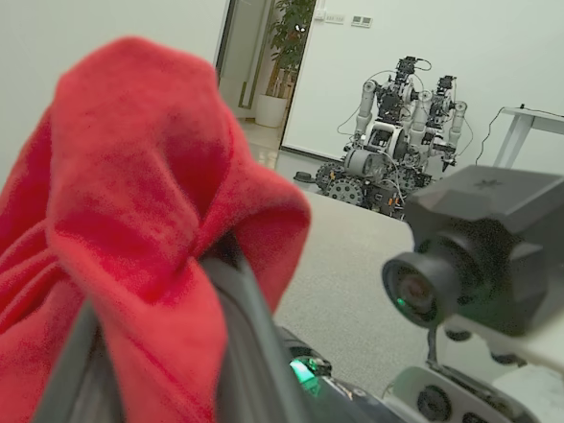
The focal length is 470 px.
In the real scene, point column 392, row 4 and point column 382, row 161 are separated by 1.82 m, point to point.
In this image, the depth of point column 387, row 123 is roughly 3.18 m.
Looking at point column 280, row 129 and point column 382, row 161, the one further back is point column 280, row 129.
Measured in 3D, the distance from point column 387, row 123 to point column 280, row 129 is 1.77 m.
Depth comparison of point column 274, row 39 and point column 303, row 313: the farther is point column 274, row 39.
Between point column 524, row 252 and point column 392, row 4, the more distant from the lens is point column 392, row 4.
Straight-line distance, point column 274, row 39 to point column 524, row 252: 4.80 m.
